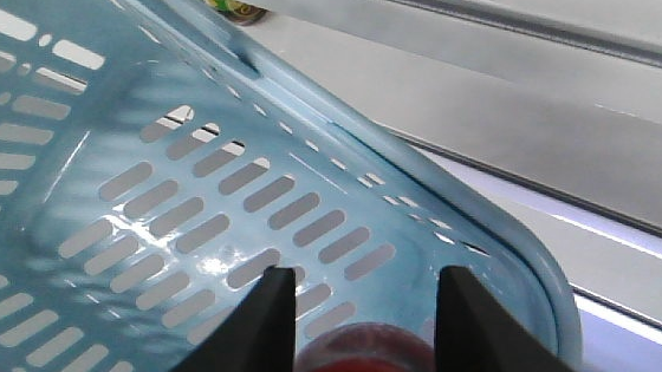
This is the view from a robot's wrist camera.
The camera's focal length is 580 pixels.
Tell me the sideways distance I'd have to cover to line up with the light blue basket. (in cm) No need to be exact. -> left by 11 centimeters
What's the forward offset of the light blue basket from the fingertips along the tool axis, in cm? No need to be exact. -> approximately 20 centimeters
